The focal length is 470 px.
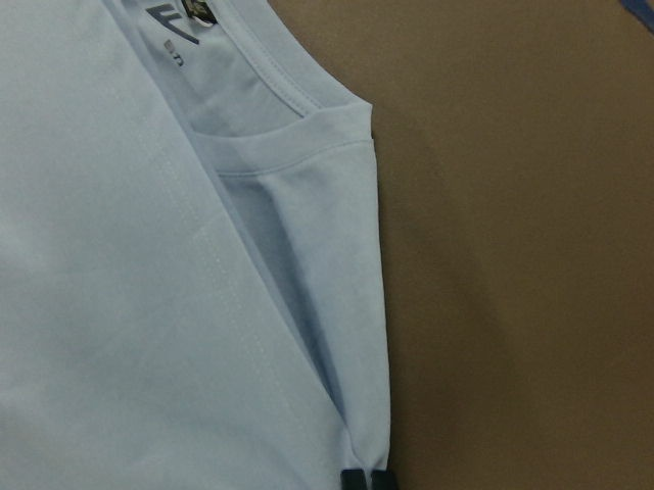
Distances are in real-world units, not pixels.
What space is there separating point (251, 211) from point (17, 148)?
112mm

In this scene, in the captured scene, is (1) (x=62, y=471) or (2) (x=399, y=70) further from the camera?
(2) (x=399, y=70)

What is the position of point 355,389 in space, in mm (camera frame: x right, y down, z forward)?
(10, 54, 173)

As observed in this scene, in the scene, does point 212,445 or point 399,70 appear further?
point 399,70

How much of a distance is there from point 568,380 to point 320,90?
0.530 feet

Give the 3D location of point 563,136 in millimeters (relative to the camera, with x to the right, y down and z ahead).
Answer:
(102, -47, 205)

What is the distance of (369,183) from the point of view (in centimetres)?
20.4

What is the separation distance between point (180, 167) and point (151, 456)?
0.118 metres

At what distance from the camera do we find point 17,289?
0.659 feet

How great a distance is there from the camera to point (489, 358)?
19.2 cm

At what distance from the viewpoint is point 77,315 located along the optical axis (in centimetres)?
19.8

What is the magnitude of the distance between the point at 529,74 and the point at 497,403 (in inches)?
5.65

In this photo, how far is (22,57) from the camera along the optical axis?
8.86 inches

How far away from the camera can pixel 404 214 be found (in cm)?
20.5

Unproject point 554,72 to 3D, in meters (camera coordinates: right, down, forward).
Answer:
(0.101, -0.076, 0.210)

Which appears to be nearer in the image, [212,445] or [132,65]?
[212,445]

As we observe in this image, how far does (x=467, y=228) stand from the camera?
0.662 feet

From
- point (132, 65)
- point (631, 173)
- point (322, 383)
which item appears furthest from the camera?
point (132, 65)

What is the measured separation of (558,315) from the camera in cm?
19.3

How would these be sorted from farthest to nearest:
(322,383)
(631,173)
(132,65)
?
(132,65)
(631,173)
(322,383)

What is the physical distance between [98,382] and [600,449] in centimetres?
20.1

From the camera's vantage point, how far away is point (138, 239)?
0.202m
